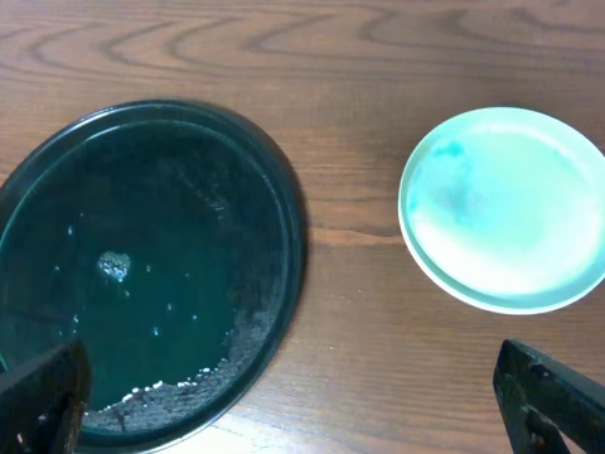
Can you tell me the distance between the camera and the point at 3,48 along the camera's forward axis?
1.769 ft

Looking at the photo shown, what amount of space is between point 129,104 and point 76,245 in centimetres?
16.9

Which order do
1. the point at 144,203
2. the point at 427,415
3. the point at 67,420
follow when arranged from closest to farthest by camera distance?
1. the point at 67,420
2. the point at 427,415
3. the point at 144,203

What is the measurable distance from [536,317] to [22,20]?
723mm

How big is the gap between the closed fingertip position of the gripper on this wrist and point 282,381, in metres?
0.290

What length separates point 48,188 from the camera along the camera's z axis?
0.452 m

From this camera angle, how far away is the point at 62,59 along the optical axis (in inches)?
20.38

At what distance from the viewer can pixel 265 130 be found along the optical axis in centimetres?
44.6

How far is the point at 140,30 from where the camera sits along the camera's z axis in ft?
1.690

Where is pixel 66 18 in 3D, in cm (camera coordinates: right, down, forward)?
(-32.2, -28.5, 54.0)

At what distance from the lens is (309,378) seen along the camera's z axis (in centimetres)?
36.3

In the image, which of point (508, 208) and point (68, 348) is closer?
point (68, 348)

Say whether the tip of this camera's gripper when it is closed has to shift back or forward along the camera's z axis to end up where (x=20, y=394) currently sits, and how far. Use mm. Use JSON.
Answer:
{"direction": "back", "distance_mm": 25}

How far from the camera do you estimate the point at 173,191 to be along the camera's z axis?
1.416 feet

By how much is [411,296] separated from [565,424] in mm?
305

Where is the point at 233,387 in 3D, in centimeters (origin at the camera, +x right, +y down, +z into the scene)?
(-6.0, 14.1, 35.7)

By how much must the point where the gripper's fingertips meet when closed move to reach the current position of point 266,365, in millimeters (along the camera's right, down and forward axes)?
(-28, 87, 264)

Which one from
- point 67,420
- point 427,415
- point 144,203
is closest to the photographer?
point 67,420

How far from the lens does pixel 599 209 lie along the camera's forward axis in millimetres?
362

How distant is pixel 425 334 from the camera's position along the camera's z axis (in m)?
0.363

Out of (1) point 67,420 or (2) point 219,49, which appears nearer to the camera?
(1) point 67,420

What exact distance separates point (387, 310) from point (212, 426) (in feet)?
0.616

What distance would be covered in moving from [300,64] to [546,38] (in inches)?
10.30

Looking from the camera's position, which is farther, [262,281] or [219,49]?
[219,49]

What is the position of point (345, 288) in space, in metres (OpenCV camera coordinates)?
(0.040, 0.057, 0.384)

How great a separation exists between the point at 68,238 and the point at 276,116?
0.860 ft

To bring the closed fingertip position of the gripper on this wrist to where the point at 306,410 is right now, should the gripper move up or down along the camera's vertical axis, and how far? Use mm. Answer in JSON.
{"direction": "down", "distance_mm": 125}
